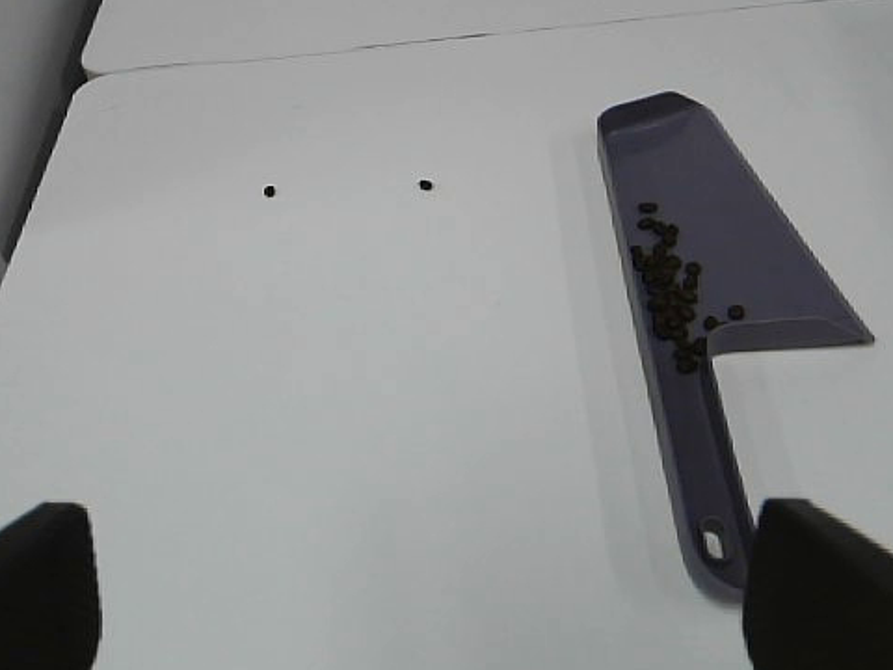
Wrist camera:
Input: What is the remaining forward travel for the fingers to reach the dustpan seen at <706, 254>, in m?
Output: Roughly 0.391 meters
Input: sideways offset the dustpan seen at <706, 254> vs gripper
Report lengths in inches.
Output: Right by 6.4 inches
